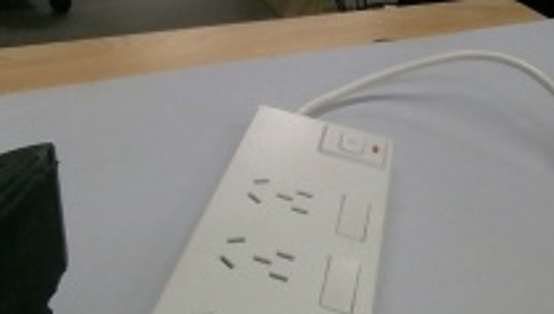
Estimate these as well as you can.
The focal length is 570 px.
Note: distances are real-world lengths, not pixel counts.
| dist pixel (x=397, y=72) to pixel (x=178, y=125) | 167 millimeters. |
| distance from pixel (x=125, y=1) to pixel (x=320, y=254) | 1744 millimeters. |
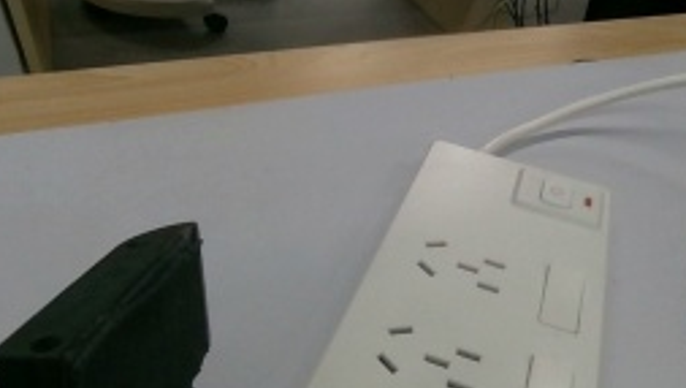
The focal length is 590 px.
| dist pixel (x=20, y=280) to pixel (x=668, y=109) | 370 millimeters. |
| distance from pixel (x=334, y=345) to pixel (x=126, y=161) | 157 millimeters. |
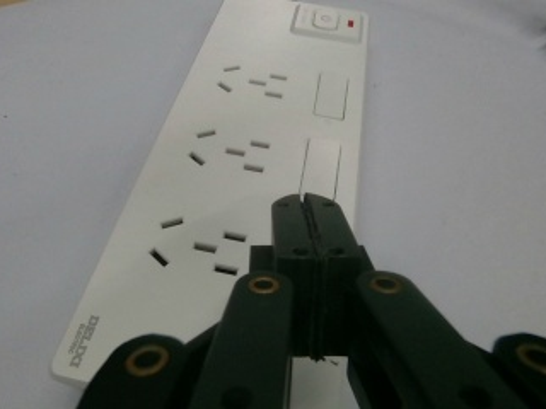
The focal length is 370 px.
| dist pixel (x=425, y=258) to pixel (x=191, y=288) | 100 millimeters. |
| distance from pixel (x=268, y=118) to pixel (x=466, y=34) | 178 millimeters. |
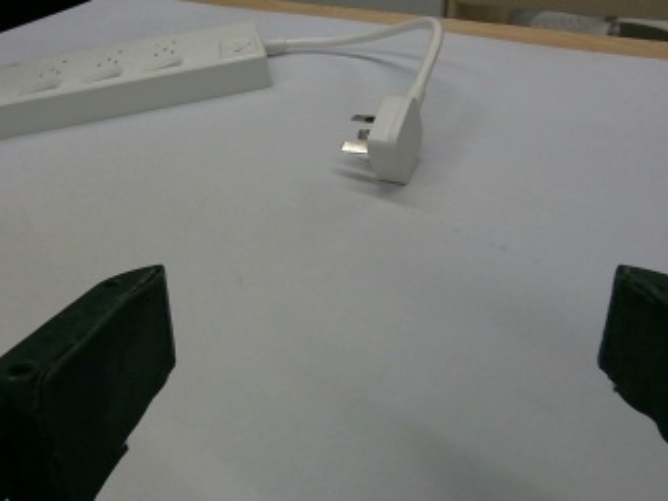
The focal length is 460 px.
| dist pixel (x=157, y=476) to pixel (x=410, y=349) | 93 millimeters. |
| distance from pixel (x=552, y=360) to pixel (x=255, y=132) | 222 millimeters. |
